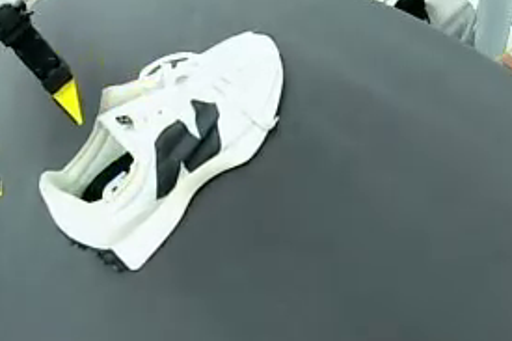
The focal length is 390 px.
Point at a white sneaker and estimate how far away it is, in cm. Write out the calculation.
Position in the image: (196, 114)
Edge pixels: (119, 86), (209, 178)
Apparent size = sqrt((209 - 119)**2 + (178 - 86)**2) = 129 px
Real size ~ 12.1 cm
Depth = focal length * real size / apparent size = 390 * 12.1 / 129 = 36.6 cm
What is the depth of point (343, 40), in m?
0.421
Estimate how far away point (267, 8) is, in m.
0.495
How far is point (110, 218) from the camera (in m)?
0.337
